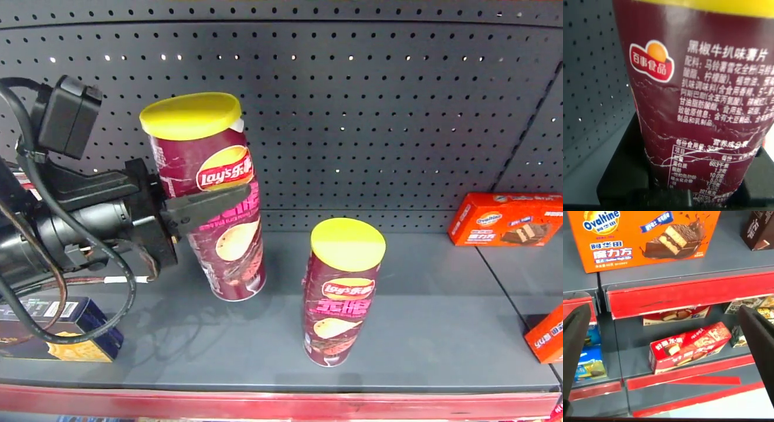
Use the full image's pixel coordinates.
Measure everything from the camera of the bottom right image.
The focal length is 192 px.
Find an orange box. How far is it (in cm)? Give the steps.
Pixel: (640, 237)
Edges: (575, 242), (709, 242)
Apparent size = 709 − 575 = 134 px
Actual size ≈ 17.3 cm
Depth = focal length × actual size ÷ apparent size = 192 × 17.3 ÷ 134 = 24.8 cm
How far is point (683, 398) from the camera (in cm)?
90.0
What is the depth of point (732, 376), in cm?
97.7
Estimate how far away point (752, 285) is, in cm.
28.6
